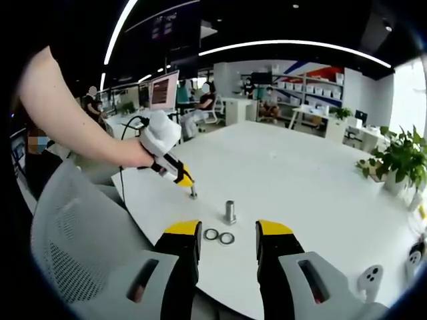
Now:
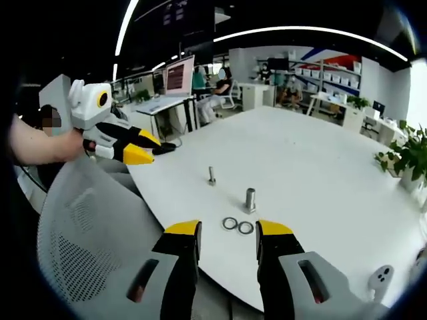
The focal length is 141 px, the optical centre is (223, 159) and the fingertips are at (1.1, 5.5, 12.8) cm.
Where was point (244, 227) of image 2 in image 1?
[225, 238]
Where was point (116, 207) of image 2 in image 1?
[102, 217]
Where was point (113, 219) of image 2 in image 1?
[100, 229]
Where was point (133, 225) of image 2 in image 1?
[119, 236]
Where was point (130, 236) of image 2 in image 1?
[116, 246]
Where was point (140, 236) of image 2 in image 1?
[125, 247]
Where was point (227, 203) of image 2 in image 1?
[207, 215]
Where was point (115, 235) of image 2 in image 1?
[102, 244]
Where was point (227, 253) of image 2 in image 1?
[210, 262]
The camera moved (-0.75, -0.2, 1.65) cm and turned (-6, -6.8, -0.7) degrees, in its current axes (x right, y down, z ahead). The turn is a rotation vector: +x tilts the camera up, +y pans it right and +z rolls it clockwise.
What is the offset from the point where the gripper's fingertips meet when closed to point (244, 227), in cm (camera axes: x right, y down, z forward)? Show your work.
Match in image 1: (225, 238)
Lens distortion: too large to triangulate
Estimated depth ~ 27.7 cm
Right of the camera ~ 4.5 cm
Down from the camera ~ 14.8 cm
Offset = (right, down, depth) - fingertips = (4.5, 14.8, 27.7) - (1.1, 5.5, 12.8) = (3.4, 9.3, 14.9) cm
Would closing now pinch that exact spot? no
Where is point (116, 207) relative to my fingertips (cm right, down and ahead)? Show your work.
Match in image 1: (102, 217)
Lens distortion: too large to triangulate
Estimated depth ~ 22.7 cm
Right of the camera ~ -23.4 cm
Down from the camera ~ 10.4 cm
Offset = (right, down, depth) - fingertips = (-23.4, 10.4, 22.7) - (1.1, 5.5, 12.8) = (-24.5, 4.9, 9.9) cm
Would closing now pinch that exact spot? no
